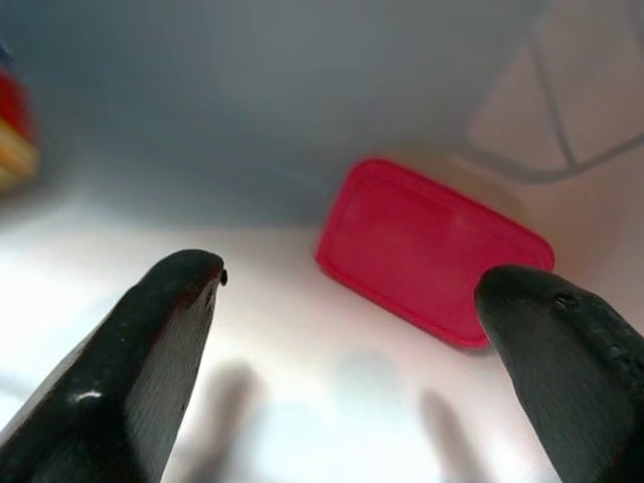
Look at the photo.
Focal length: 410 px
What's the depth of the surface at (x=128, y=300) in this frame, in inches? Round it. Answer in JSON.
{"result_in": 3}
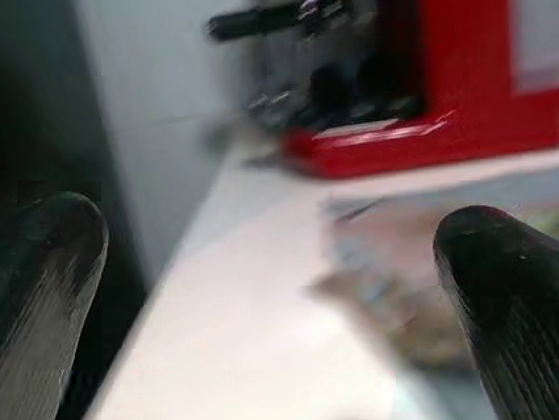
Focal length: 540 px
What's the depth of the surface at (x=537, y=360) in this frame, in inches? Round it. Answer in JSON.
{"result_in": 3}
